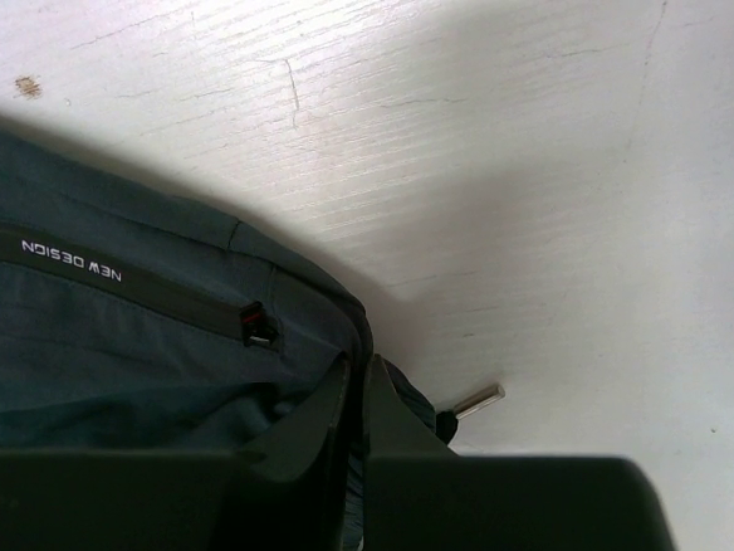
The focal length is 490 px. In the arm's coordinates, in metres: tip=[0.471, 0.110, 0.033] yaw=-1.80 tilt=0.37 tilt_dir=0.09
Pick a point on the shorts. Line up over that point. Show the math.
Shorts: at (130, 341)
Where the gripper would land: (365, 345)
Error right in the picture ≈ -0.075 m
Error up in the picture ≈ 0.001 m
Picture right, in the arm's axes = (cos(yaw), sin(yaw)) = (cos(-1.80), sin(-1.80)) = (-0.227, -0.974)
Picture up, in the arm's axes = (-sin(yaw), cos(yaw)) = (0.974, -0.227)
Move = error right * picture right + error up * picture up = -0.075 * (-0.227, -0.974) + 0.001 * (0.974, -0.227) = (0.018, 0.073) m
Target = tip + move = (0.471, 0.110) + (0.018, 0.073) = (0.489, 0.183) m
Distance to move = sqrt(0.018^2 + 0.073^2) = 0.075 m
Lined up before moving (within 0.02 m)? 0.075 >= 0.02, so no
